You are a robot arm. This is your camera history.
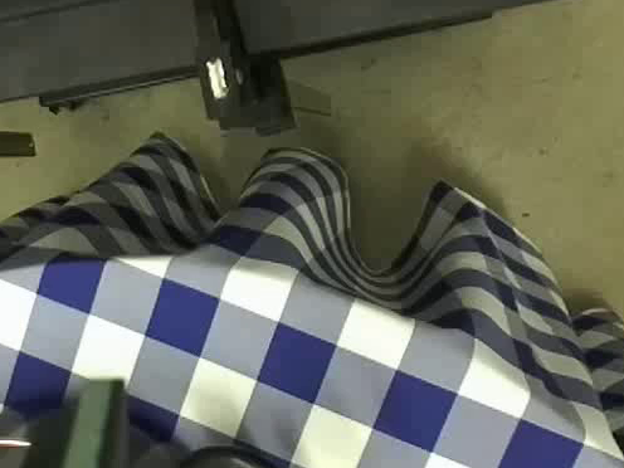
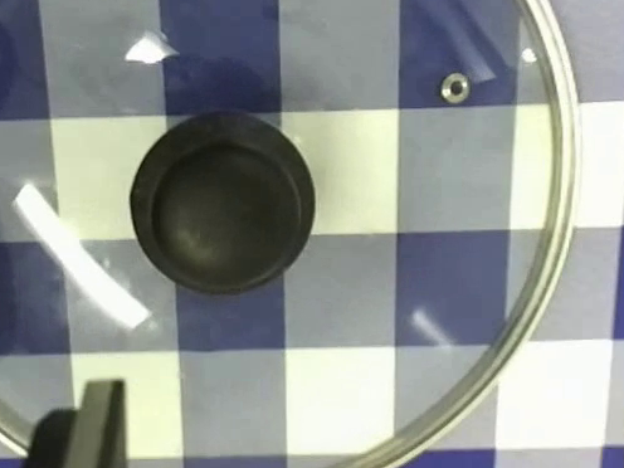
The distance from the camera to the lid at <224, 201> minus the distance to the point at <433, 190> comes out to -62 millimetres.
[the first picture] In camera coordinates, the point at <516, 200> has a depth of 1295 millimetres.
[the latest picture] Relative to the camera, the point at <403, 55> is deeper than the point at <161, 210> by 50 millimetres.
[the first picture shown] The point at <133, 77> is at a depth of 485 millimetres.
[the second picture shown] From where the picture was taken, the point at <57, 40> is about 311 millimetres away.
